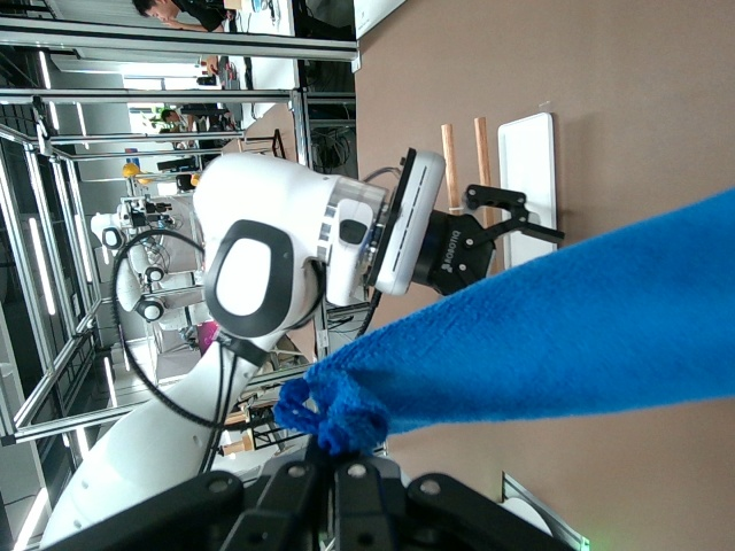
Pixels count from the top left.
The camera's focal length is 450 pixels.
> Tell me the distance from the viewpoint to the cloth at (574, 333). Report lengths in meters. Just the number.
0.167
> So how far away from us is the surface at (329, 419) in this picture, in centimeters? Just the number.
14.7
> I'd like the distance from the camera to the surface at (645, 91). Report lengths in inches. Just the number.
19.9
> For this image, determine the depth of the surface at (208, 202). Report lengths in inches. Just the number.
16.6
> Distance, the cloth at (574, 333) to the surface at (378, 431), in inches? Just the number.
3.3
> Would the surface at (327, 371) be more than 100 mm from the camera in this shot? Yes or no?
Yes.
